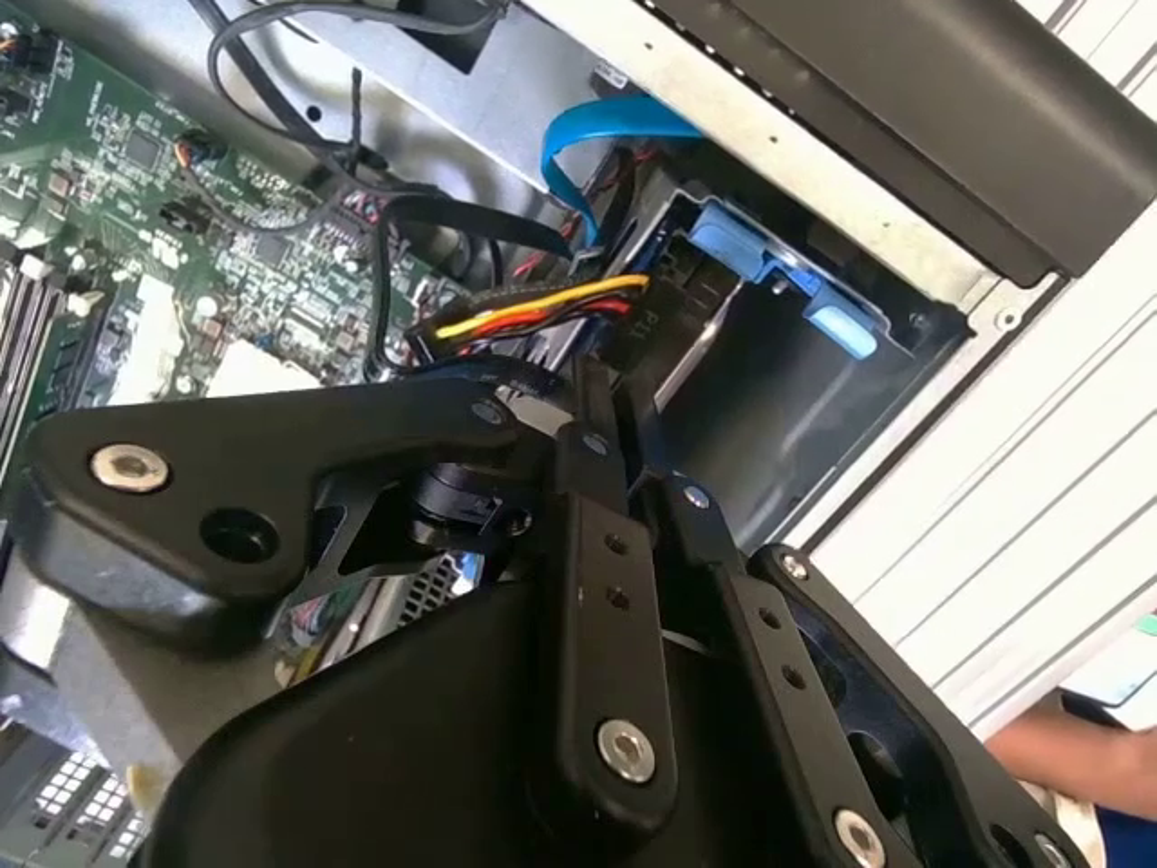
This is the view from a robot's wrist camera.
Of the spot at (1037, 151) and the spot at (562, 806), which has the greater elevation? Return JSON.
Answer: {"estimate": "spot at (562, 806)"}
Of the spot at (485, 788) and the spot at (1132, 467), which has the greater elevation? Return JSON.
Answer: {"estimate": "spot at (485, 788)"}
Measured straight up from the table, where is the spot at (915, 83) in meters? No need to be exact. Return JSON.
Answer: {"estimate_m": 0.17}
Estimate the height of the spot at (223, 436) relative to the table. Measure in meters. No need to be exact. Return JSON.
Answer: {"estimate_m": 0.24}
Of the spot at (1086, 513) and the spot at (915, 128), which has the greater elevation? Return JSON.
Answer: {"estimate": "spot at (915, 128)"}
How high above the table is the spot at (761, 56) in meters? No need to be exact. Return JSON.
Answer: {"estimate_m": 0.17}
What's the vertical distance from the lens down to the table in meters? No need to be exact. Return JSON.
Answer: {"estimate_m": 0.31}
